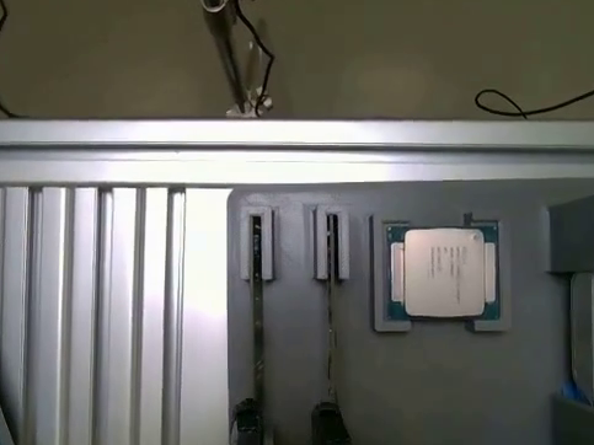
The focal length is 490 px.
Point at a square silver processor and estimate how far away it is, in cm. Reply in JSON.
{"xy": [444, 267], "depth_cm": 22.9}
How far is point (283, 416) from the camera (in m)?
0.24
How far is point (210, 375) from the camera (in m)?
0.26
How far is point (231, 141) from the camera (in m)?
0.26
